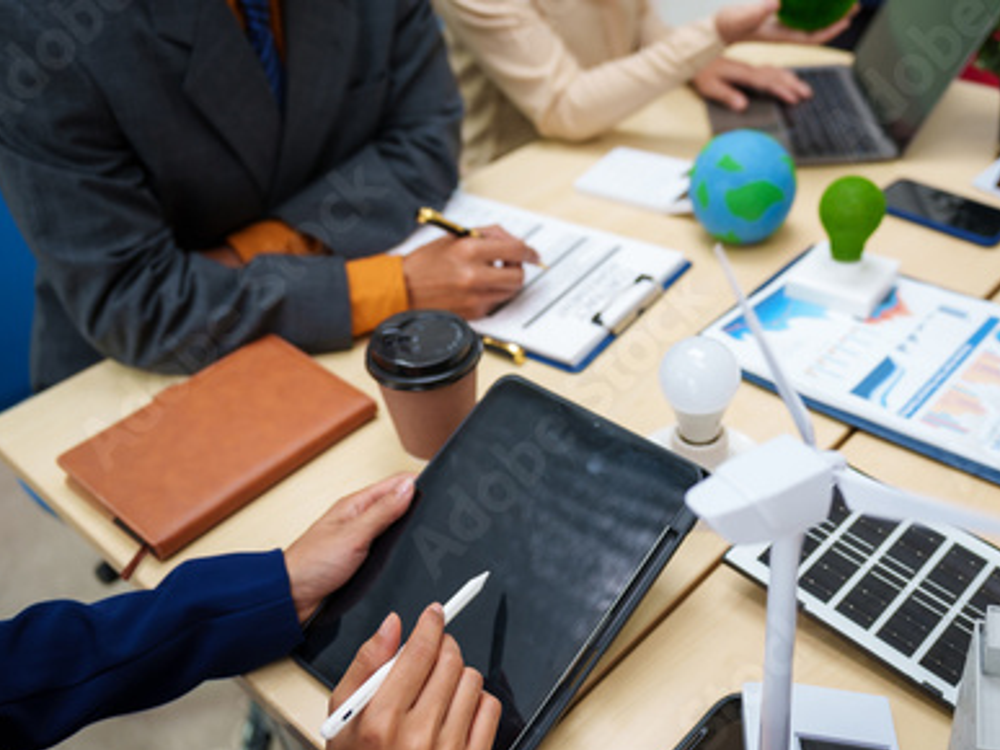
[request] In this picture, how far from the camera is the stylus pen at (391, 663)?
[reply] 71.3 cm
